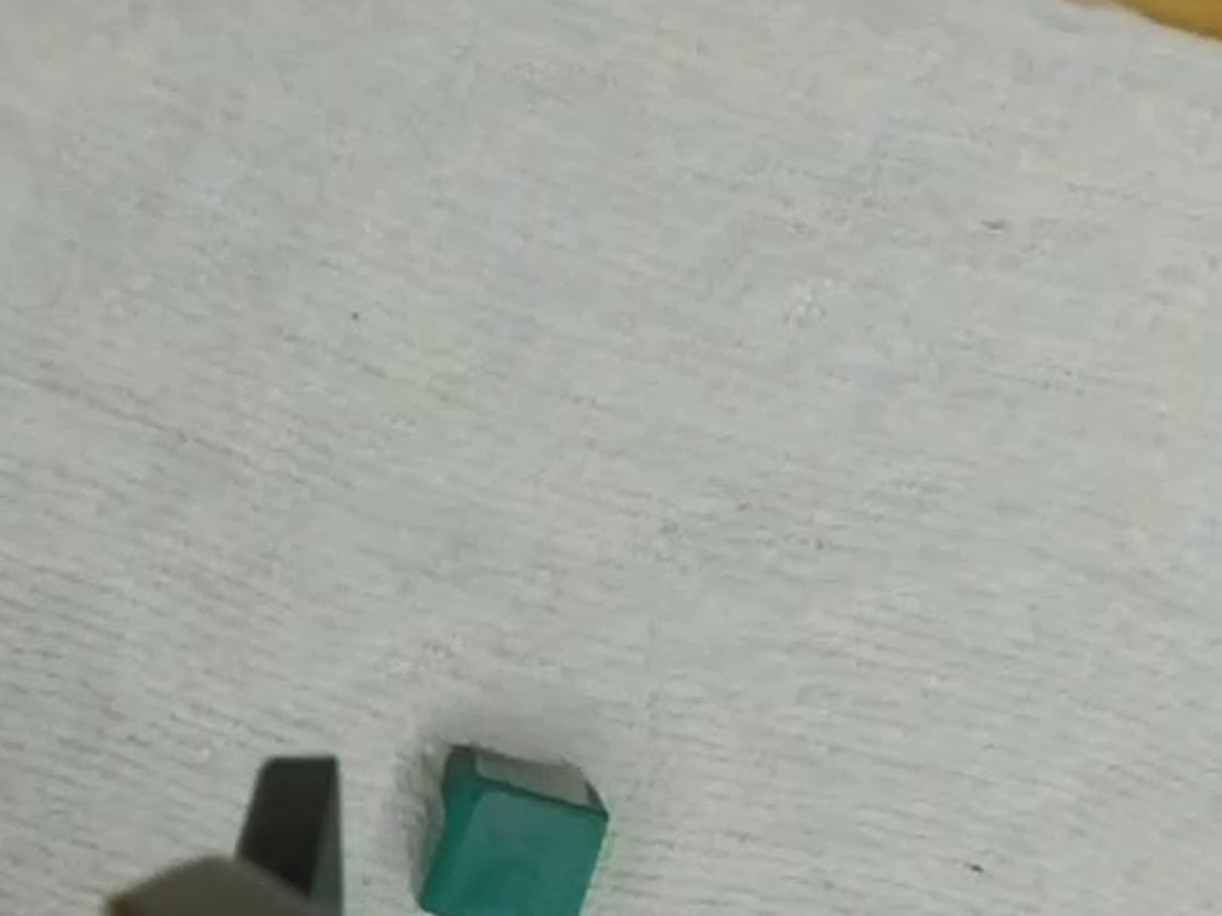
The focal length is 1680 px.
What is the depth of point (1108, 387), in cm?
38.1
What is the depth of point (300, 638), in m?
0.375
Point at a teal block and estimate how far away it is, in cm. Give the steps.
Pixel: (510, 855)
Opposite edges: (432, 831), (596, 864)
Size in pixels = sqrt((596 - 432)^2 + (864 - 831)^2) = 167 px
Actual size ≈ 3.6 cm
Distance = focal length * actual size / size in pixels = 1680 * 3.6 / 167 = 36.2 cm
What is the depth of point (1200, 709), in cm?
39.6
